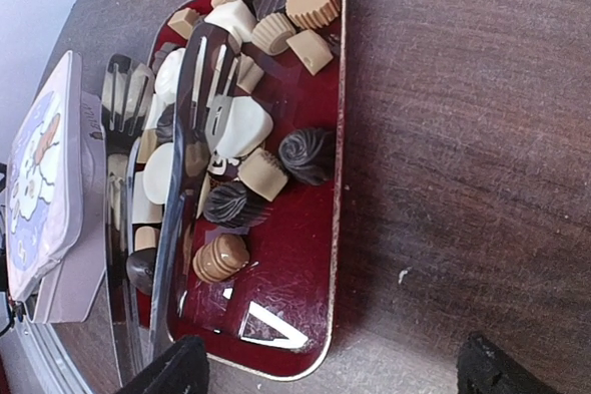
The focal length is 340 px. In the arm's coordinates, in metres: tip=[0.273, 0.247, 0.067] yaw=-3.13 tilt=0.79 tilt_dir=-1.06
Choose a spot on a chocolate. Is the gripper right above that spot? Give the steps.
Chocolate: pixel (308, 150)
Going straight down, the gripper lands at: (386, 324)
Error right in the image ~ -0.027 m
Error up in the image ~ 0.079 m
Image right, in the arm's axes = (cos(yaw), sin(yaw)) = (cos(-3.13), sin(-3.13)) = (-1.000, -0.012)
Image up, in the arm's axes = (-sin(yaw), cos(yaw)) = (0.012, -1.000)
Move = error right * image right + error up * image up = -0.027 * (-1.000, -0.012) + 0.079 * (0.012, -1.000) = (0.028, -0.079) m
New position = tip + move = (0.273, 0.247) + (0.028, -0.079) = (0.301, 0.168) m
Length of the move = sqrt(0.028**2 + (-0.079)**2) = 0.084 m
Lined up (within 0.02 m)? 0.084 >= 0.02, so no
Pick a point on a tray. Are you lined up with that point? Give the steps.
Tray: pixel (263, 321)
Going straight down, the gripper lands at: (386, 324)
Error right in the image ~ -0.065 m
Error up in the image ~ -0.002 m
Image right, in the arm's axes = (cos(yaw), sin(yaw)) = (cos(-3.13), sin(-3.13)) = (-1.000, -0.012)
Image up, in the arm's axes = (-sin(yaw), cos(yaw)) = (0.012, -1.000)
Move = error right * image right + error up * image up = -0.065 * (-1.000, -0.012) + (-0.002) * (0.012, -1.000) = (0.065, 0.003) m
New position = tip + move = (0.273, 0.247) + (0.065, 0.003) = (0.338, 0.250) m
Length of the move = sqrt(0.065**2 + 0.003**2) = 0.065 m
Lined up (within 0.02 m)? 0.065 >= 0.02, so no
